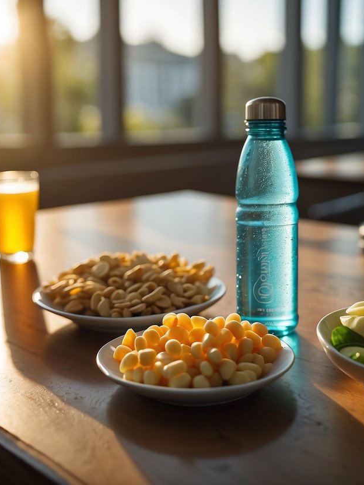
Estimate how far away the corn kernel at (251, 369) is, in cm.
62.4
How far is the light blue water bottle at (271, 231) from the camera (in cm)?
78.0
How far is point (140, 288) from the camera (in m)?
0.886
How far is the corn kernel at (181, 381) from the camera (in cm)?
60.0
